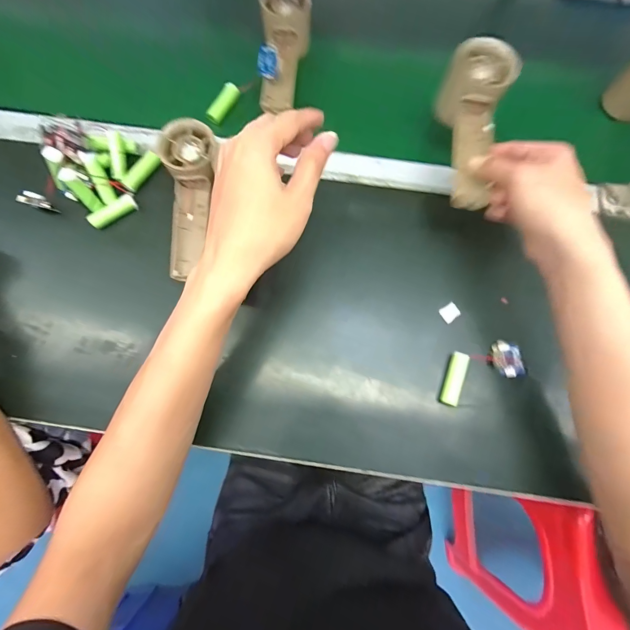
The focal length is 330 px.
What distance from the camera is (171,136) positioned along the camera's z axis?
12.97 inches

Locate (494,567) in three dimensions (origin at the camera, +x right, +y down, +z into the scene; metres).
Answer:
(0.424, 0.596, 0.781)

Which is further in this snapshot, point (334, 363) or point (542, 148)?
point (334, 363)

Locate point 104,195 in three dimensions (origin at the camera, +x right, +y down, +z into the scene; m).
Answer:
(-0.230, -0.131, 0.361)

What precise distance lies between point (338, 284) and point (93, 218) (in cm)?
27.6

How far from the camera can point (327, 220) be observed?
0.37 m

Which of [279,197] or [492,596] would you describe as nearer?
[279,197]

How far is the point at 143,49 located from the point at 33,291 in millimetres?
683

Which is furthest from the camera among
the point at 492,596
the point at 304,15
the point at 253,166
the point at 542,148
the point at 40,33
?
the point at 492,596

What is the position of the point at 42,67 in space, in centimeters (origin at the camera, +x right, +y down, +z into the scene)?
(-53.7, -48.9, 65.3)

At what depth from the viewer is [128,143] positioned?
37.3 centimetres

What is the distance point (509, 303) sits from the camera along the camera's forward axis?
34.7 cm

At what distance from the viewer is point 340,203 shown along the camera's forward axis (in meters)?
0.37

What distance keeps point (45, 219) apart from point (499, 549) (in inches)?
46.19

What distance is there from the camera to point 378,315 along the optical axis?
0.39 meters

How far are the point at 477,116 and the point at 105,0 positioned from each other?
0.91 m

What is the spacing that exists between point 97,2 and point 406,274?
927mm

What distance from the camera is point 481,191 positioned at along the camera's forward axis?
30.9cm

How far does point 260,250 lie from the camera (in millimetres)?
214

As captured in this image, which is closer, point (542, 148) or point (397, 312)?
point (542, 148)

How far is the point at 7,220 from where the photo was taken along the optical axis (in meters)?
0.53

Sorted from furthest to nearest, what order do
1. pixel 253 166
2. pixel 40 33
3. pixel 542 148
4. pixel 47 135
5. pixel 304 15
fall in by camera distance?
1. pixel 40 33
2. pixel 304 15
3. pixel 47 135
4. pixel 542 148
5. pixel 253 166

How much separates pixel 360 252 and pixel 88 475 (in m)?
0.32
